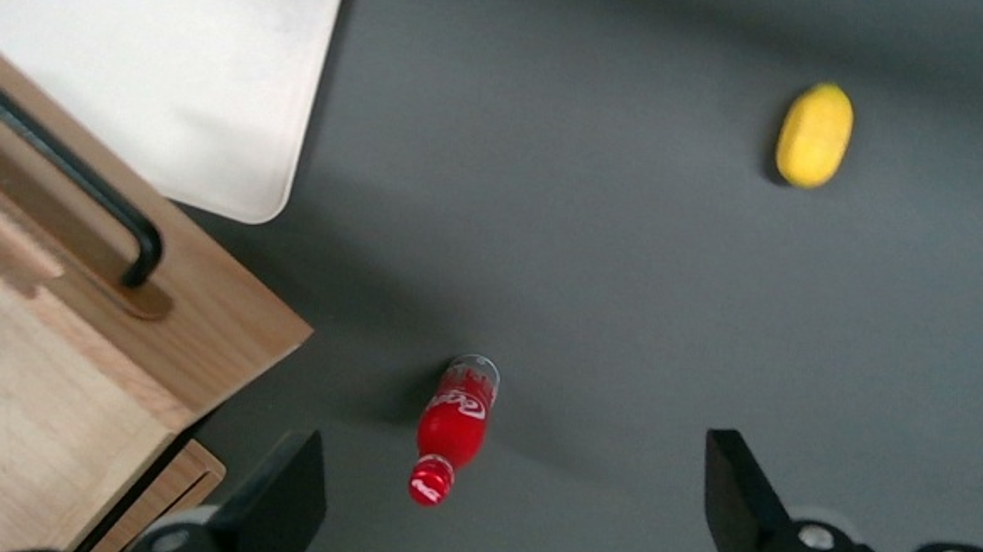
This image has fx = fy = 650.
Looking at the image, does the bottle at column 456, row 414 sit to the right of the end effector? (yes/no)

No.

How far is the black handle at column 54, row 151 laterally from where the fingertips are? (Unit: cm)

For the black handle at column 54, row 151: 20cm to the left.

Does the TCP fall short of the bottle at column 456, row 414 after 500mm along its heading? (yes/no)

No.

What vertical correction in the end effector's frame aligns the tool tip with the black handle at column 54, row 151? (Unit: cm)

The gripper's vertical error to the black handle at column 54, row 151, expressed in its own frame, is 7cm up.

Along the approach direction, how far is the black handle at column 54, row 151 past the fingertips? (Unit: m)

Close to 0.12m.

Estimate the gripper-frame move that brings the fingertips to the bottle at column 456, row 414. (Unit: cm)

Using the gripper's own axes, the move from the fingertips to the bottle at column 456, row 414 is 6cm to the left, 14cm down and 34cm forward.

